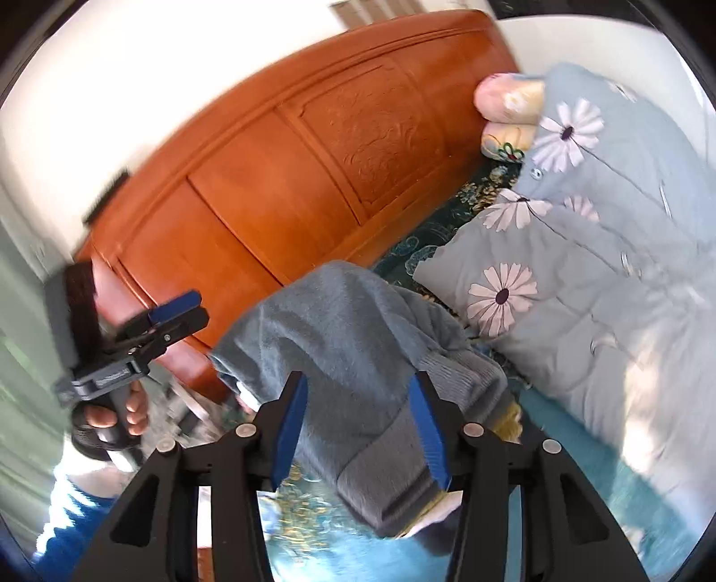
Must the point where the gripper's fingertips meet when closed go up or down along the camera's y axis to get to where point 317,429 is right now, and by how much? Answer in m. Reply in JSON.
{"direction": "down", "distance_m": 0.051}

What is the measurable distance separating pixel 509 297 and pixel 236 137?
0.64 m

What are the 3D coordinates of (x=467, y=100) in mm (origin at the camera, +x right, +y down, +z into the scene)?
(346, -655, 634)

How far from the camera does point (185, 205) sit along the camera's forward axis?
1.614 ft

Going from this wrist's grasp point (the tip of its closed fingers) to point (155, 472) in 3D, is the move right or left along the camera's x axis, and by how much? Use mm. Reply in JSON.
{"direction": "left", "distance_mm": 59}

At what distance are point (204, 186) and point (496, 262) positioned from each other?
630 millimetres

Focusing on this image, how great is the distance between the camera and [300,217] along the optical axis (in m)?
0.61

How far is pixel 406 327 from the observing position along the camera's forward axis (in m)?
0.21

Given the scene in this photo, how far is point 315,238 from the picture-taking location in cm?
66.1

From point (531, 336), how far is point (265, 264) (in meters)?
0.57

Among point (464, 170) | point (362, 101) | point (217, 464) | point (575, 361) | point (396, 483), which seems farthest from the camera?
point (464, 170)

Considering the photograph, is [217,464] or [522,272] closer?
[217,464]

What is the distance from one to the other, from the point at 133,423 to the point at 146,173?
0.53 meters

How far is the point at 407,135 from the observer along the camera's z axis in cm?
62.8

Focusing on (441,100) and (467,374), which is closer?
(467,374)

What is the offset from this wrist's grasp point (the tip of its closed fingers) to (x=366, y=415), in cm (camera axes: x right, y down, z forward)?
(0.6, 3.9, 5.7)

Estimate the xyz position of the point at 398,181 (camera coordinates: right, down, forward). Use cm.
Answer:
(11.3, -34.5, 68.9)

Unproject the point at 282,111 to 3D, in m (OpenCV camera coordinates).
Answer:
(-0.171, -0.448, 0.495)

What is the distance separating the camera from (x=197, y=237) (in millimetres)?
526

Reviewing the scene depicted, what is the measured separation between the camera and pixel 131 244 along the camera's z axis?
466mm

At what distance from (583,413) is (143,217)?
911 millimetres

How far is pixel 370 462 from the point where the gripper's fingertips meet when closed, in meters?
0.07

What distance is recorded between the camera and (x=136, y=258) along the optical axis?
48.0cm

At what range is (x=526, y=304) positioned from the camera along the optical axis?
40.6 centimetres

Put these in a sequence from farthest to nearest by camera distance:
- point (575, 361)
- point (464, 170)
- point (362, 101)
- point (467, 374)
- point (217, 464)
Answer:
point (464, 170)
point (362, 101)
point (575, 361)
point (467, 374)
point (217, 464)

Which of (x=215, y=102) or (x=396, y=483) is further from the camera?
(x=215, y=102)

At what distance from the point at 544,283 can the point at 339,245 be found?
0.50m
